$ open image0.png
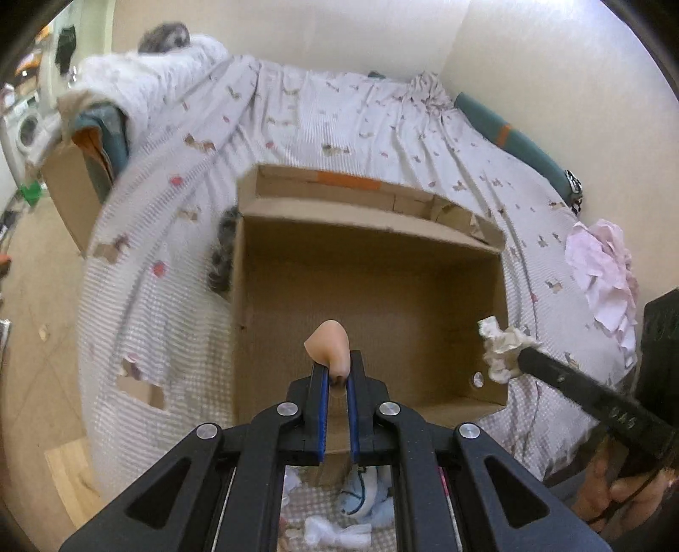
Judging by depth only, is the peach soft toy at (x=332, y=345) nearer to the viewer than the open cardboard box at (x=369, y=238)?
yes
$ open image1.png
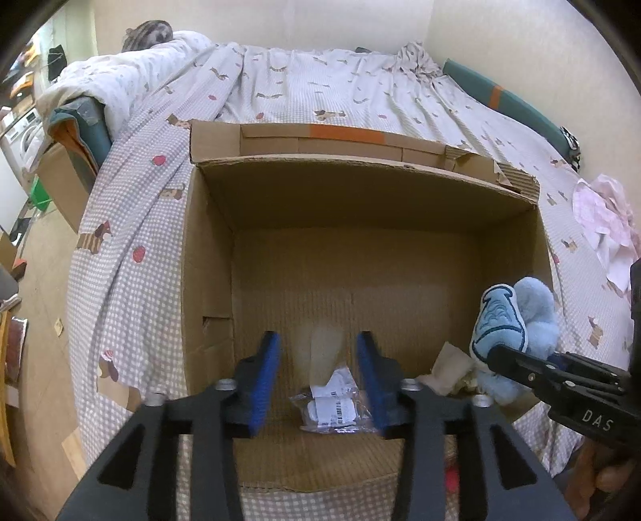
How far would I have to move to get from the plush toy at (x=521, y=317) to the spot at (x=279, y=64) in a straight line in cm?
100.7
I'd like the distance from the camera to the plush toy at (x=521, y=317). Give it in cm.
13.0
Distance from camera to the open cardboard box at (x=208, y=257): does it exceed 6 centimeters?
yes
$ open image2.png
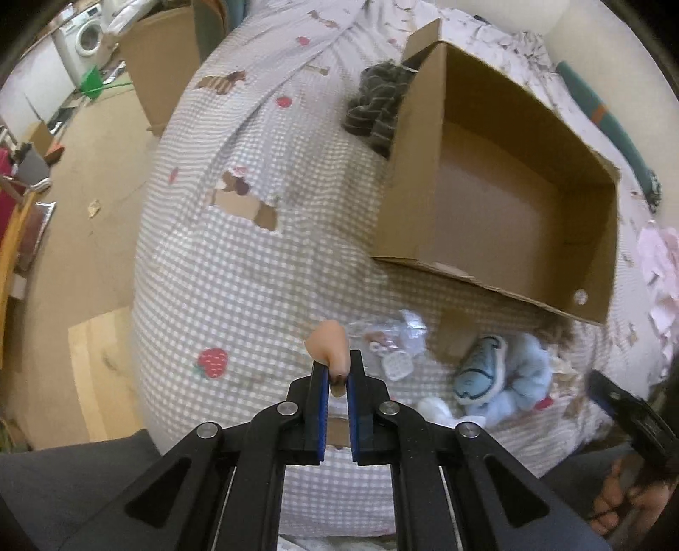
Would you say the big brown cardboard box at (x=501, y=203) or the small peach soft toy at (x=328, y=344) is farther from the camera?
big brown cardboard box
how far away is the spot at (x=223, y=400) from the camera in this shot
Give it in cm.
16.6
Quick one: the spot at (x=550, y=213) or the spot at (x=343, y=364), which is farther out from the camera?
spot at (x=550, y=213)
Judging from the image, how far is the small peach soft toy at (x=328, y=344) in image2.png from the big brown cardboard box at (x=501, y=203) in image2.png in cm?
26.4
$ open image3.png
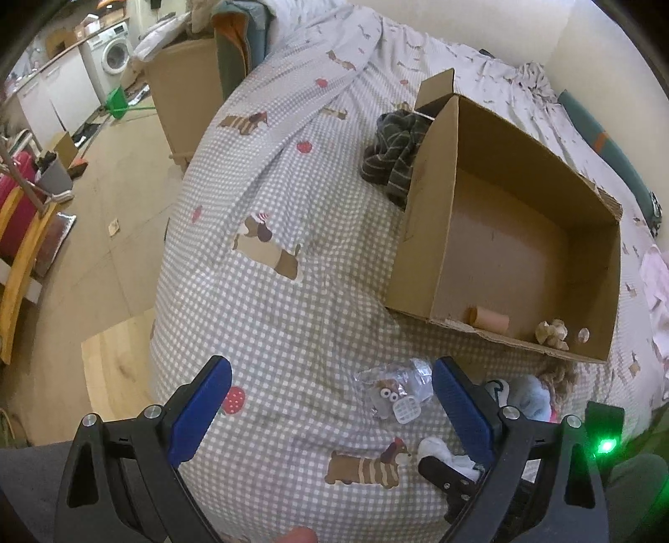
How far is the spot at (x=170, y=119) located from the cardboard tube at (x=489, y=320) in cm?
98.3
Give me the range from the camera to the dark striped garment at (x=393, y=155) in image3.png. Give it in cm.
26.4
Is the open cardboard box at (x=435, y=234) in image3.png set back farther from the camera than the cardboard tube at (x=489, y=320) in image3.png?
no
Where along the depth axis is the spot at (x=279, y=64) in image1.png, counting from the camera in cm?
66.3
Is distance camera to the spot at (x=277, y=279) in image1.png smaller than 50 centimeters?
yes
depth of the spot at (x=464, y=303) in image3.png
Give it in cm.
24.3
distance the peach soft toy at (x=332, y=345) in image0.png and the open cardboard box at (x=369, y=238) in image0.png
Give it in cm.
14.5
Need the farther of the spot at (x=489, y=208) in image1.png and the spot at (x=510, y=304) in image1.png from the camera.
spot at (x=489, y=208) in image1.png
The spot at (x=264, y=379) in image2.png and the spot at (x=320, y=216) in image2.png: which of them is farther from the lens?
spot at (x=320, y=216) in image2.png
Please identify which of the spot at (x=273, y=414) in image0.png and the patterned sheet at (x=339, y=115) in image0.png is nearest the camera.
spot at (x=273, y=414) in image0.png
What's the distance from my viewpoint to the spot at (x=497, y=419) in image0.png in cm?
27.3
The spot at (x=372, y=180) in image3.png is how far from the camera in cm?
29.9
